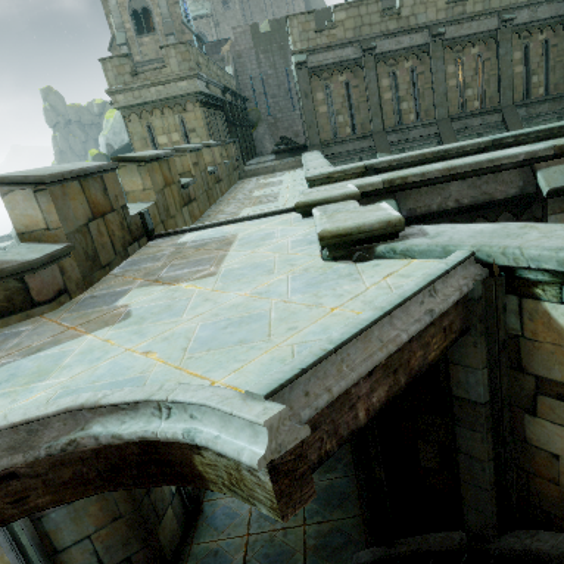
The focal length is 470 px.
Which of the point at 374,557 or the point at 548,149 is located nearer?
the point at 374,557

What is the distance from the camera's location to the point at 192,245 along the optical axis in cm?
777

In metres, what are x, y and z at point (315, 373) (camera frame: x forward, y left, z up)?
(2.89, -0.22, -0.57)

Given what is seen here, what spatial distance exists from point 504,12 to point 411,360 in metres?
23.9

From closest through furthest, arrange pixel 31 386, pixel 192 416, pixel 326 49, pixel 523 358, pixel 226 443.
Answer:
1. pixel 226 443
2. pixel 192 416
3. pixel 31 386
4. pixel 523 358
5. pixel 326 49

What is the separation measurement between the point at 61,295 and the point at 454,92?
22504 millimetres

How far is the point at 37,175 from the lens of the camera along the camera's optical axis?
5802 mm

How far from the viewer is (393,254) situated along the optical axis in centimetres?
477

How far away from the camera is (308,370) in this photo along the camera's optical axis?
2.83m

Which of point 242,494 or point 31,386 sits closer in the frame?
point 242,494

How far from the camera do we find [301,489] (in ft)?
8.70

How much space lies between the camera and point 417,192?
9027 mm

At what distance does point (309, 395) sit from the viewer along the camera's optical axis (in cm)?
281

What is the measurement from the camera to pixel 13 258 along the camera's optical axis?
5530 millimetres

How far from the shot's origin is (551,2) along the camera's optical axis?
70.2 ft

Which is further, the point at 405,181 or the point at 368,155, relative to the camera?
the point at 368,155

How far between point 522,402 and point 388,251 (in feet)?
6.66

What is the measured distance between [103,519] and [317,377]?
5026 millimetres

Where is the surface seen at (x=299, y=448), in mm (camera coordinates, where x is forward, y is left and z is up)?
(2608, -107, -942)

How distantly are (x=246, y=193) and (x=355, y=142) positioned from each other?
9645mm

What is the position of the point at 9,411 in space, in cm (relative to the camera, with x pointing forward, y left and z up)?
(336, 187, -91)

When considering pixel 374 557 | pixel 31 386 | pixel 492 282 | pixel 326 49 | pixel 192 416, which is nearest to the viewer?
pixel 192 416

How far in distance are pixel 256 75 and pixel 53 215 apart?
40.6m
